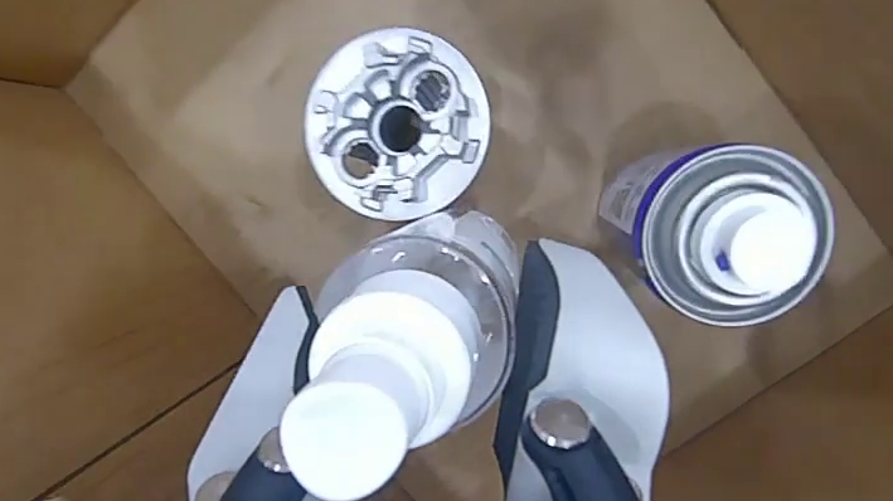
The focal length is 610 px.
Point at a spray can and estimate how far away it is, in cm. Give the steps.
Pixel: (729, 230)
Opposite edges: (647, 281), (806, 167)
Size in pixels = √((806 − 647)² + (281 − 167)²) = 196 px
Actual size ≈ 4.6 cm
Distance = focal length × actual size ÷ size in pixels = 610 × 4.6 ÷ 196 = 14.3 cm
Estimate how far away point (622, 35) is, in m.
0.228
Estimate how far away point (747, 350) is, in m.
0.243
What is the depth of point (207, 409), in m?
0.206
